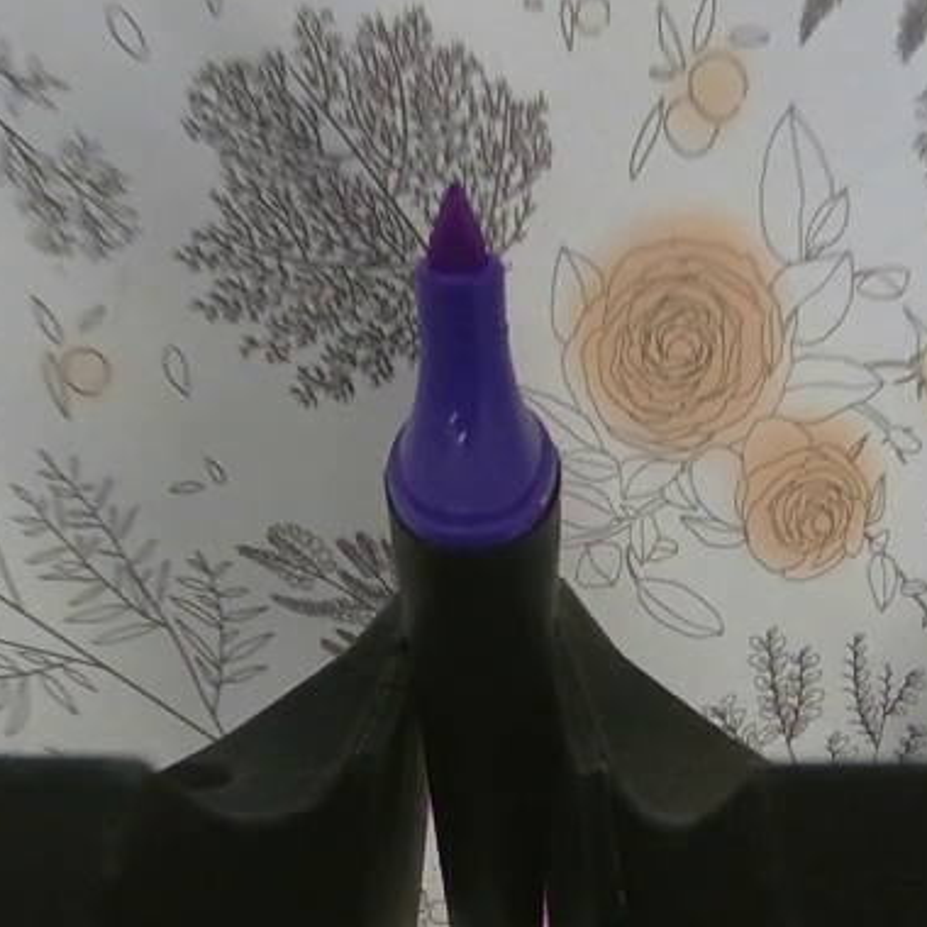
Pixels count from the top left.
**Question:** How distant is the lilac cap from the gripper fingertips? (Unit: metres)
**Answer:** 0.066 meters

